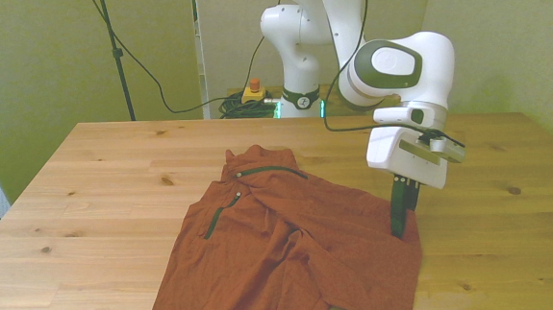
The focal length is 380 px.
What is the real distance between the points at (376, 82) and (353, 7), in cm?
20.2
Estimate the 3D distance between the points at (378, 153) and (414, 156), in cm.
7.9
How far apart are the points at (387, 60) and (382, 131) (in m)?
0.118
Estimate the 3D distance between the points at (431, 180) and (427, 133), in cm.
9.0
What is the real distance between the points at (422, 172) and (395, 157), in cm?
8.4
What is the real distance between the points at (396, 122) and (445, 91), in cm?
11.5
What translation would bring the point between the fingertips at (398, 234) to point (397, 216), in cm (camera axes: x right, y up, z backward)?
-0.4, 3.2, 0.7
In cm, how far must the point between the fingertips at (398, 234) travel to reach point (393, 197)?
6.3
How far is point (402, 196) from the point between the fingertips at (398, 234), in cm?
6.6
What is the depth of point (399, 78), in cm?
60.7
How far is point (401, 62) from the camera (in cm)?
60.7
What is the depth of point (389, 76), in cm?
60.6
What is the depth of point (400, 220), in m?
0.615
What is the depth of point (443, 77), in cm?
61.6
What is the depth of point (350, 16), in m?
0.742
